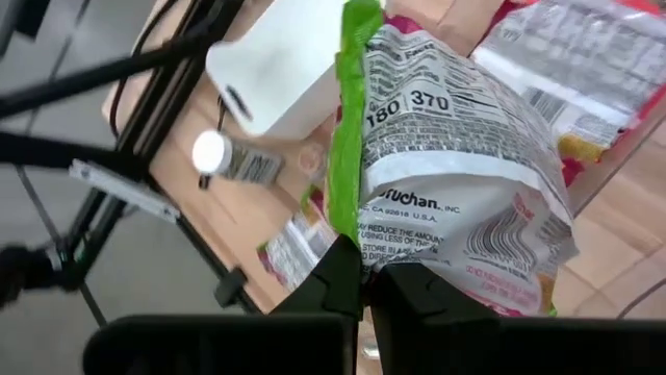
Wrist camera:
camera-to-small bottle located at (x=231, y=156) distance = 35.3 cm
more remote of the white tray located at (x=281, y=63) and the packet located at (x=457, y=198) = the white tray
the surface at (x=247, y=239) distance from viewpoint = 45.4 cm
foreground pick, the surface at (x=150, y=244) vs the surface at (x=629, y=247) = the surface at (x=629, y=247)
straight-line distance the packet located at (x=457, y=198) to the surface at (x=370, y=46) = 4.9 cm
